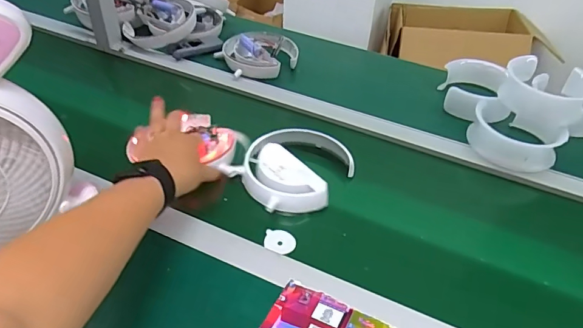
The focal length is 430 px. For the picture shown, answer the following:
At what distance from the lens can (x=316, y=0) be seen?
1.842 m

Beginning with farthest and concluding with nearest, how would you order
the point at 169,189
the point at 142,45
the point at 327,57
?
the point at 327,57
the point at 142,45
the point at 169,189

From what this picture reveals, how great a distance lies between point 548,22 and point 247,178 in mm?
1970

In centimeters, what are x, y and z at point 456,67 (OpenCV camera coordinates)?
(31.3, -18.2, 81.1)

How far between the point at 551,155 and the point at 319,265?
17.33 inches

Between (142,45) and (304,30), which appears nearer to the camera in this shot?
(142,45)

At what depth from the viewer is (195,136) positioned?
1.873 feet

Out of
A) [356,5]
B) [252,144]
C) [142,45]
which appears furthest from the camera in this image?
[356,5]

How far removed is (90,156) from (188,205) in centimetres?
31.3

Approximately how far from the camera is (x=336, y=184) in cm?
65.6

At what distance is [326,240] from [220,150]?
0.654 ft

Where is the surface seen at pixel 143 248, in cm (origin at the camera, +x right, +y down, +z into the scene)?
(-17.4, 9.9, 51.0)

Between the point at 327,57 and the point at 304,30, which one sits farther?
the point at 304,30

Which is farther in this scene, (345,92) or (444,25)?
(444,25)

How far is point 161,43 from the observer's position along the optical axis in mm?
882

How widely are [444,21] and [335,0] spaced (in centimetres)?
50.0

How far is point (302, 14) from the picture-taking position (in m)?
1.888

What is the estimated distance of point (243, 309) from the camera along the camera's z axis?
1.535ft

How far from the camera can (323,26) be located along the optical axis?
1.869 meters

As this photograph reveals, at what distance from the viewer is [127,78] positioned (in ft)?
3.040

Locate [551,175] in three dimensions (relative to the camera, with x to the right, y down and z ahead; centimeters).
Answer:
(40.8, 1.8, 66.8)

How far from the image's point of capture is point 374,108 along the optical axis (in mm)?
1048

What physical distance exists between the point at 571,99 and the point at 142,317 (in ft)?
2.338
